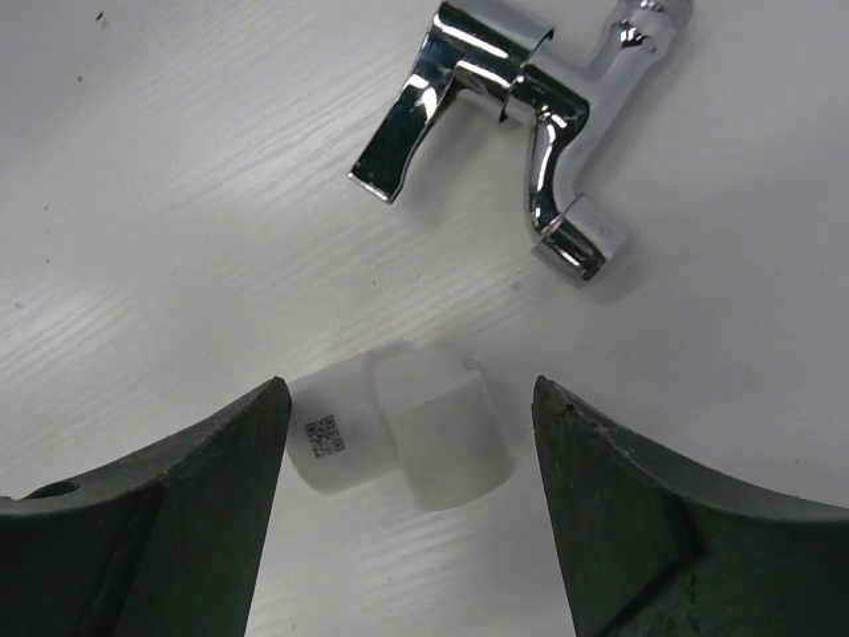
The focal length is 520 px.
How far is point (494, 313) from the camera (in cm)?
16.9
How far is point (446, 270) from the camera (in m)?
0.171
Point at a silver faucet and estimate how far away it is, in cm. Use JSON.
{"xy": [487, 52], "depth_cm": 14.0}
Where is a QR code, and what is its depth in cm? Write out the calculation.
Position in the image: (323, 431)
Edge pixels: (318, 421), (331, 454)
Span in pixels = sqrt((331 - 318)^2 + (454 - 421)^2) = 35 px
Physical span: about 1.0 cm
Distance from the camera = focal length * physical span / span in pixels = 520 * 1.0 / 35 = 14.9 cm
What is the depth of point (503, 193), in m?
0.166
